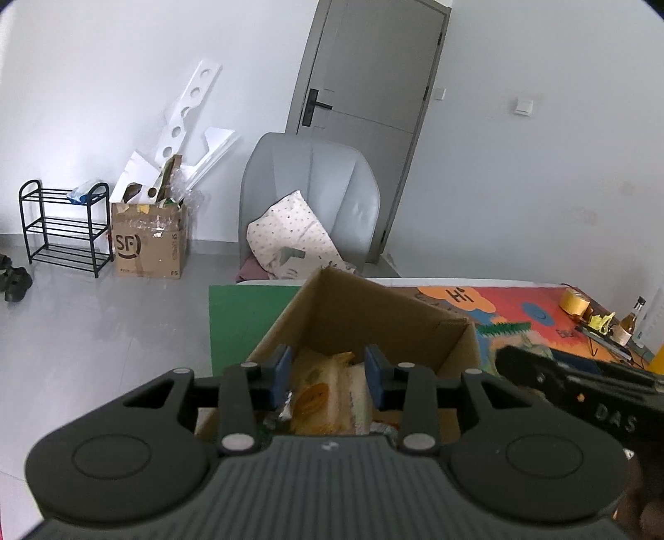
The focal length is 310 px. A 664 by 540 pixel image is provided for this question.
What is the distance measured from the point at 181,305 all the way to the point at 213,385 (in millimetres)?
1503

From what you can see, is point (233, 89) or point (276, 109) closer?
point (233, 89)

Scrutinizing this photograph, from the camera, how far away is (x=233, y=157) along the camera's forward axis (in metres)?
1.643

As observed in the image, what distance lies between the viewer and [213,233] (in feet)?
6.011

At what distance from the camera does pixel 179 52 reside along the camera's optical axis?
3.939 feet

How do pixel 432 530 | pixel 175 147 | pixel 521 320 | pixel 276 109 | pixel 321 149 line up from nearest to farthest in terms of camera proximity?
pixel 432 530 → pixel 521 320 → pixel 321 149 → pixel 175 147 → pixel 276 109

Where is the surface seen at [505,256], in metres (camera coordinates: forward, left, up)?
(1.289, -0.832, 0.102)

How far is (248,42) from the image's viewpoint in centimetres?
130.4

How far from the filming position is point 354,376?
9.89 inches

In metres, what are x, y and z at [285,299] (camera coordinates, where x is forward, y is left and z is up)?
(0.408, 0.057, -0.028)

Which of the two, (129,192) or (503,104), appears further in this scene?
(129,192)

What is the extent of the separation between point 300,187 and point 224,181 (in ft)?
2.938

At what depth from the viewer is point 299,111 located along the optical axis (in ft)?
5.336

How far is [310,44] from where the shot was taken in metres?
1.413

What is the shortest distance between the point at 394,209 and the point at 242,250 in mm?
1517

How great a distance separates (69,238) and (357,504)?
86.35 inches

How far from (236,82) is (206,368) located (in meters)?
1.477

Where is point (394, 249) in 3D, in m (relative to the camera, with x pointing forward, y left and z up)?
(2.187, -0.474, 0.206)

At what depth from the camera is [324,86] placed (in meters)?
1.584

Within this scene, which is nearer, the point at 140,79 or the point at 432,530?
the point at 432,530

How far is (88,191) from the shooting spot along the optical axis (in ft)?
3.852

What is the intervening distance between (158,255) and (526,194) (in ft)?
6.099

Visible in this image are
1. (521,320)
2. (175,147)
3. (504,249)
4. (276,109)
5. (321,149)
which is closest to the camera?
(521,320)
